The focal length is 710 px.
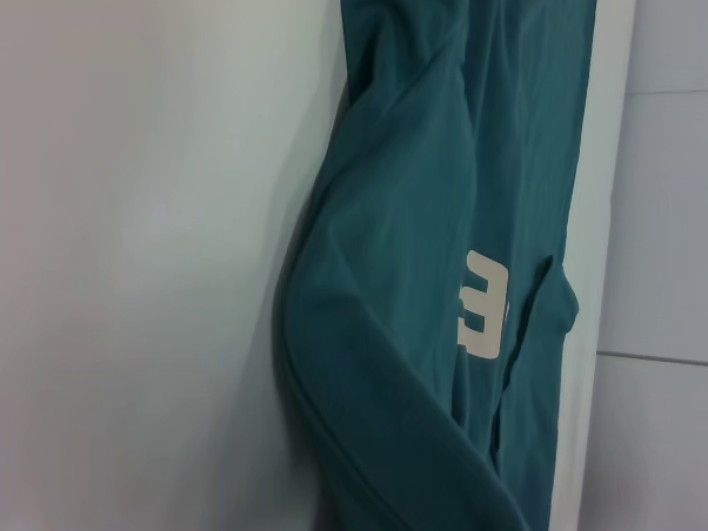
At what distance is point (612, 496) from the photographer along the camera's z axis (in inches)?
35.05

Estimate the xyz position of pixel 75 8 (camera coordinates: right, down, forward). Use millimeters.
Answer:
(-52, -48, 135)

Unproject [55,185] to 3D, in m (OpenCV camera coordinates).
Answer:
(-0.055, -0.015, 0.133)

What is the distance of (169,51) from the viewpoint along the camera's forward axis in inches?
6.28

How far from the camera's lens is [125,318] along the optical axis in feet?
0.497

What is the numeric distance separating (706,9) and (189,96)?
1076 mm

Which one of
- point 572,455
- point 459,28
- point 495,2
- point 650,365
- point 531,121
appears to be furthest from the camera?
point 650,365

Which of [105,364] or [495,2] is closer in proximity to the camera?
[105,364]

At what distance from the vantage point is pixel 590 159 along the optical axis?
0.770 m

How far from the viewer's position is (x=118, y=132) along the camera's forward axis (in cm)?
14.7

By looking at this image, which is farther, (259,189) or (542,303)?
(542,303)

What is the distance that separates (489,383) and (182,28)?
26.8cm

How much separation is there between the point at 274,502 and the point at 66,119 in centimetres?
12.8

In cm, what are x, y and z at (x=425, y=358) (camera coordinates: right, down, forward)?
(2.8, 3.7, 28.6)

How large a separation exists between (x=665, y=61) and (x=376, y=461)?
100.1cm

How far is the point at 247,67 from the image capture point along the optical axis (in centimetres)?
18.7

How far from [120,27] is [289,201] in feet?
0.248

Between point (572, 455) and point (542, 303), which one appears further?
point (572, 455)

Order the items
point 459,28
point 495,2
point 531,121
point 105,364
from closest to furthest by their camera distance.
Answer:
point 105,364 → point 459,28 → point 495,2 → point 531,121

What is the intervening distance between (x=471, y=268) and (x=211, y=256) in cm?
22.5

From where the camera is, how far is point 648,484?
0.880 metres

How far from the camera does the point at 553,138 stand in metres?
0.546

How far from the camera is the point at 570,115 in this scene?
0.609 meters
